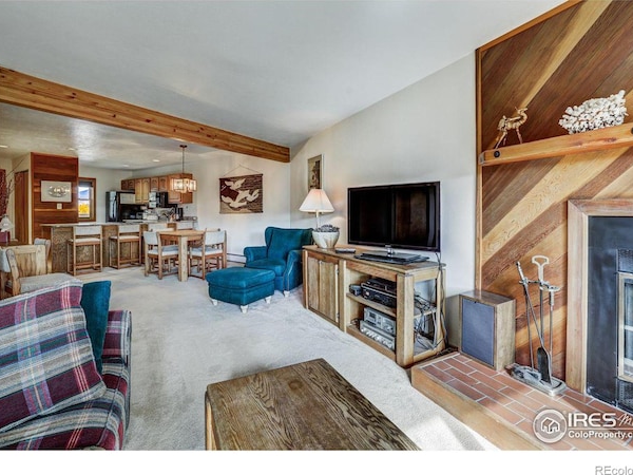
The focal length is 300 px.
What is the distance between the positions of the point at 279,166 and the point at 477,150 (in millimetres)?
4026

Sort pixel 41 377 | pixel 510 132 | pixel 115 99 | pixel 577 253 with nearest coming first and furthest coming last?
pixel 41 377
pixel 577 253
pixel 510 132
pixel 115 99

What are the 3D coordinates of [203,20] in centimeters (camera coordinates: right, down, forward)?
(-72, -138, 196)

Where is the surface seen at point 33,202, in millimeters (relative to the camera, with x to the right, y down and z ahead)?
(-5264, -656, 5835)

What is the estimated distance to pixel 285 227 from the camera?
224 inches

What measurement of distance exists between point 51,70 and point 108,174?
22.3 feet

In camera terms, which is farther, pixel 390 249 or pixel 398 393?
pixel 390 249

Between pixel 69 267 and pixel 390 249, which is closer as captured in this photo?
pixel 390 249

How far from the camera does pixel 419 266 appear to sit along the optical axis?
7.55ft

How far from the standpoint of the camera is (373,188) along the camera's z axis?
2.79 metres

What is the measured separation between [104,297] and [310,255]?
2147 millimetres

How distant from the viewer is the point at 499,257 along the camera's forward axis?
212cm

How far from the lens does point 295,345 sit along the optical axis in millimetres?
2600

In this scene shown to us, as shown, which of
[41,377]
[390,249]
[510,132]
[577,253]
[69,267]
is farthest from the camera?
[69,267]

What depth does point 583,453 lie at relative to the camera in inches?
49.0

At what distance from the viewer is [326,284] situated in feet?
10.2

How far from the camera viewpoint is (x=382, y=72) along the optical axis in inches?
102

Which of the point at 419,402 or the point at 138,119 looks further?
the point at 138,119

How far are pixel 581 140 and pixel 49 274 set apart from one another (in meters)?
4.67

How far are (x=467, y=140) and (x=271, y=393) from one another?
2.21m

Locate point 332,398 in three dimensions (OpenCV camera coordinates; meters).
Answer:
(0.07, 0.63, 1.19)

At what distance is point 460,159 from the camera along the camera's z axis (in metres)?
2.38

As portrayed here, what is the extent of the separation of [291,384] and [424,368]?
105 cm
